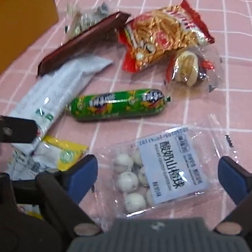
The green sausage stick located at (118, 104) has a width of 0.9 inches.
Lengthwise, the green sausage stick located at (118, 104) comes in at around 3.7 inches.
The green sausage stick located at (118, 104) lies at a distance from the round biscuit located at (193, 73) of about 2.9 inches.
